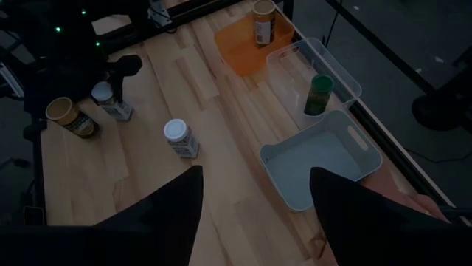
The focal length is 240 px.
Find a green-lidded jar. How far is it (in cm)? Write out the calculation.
Position in the image: (321, 81)
Edges: (308, 93), (328, 98)
Size in pixels = √((328 - 308)² + (98 - 93)²) = 21 px
Real size ≈ 4.1 cm
Depth = focal length × real size / size in pixels = 240 × 4.1 / 21 = 46.9 cm
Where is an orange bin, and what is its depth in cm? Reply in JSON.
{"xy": [245, 56], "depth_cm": 67.0}
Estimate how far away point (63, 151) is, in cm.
59.0
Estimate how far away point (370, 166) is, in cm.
46.5
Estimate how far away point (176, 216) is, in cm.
7.2
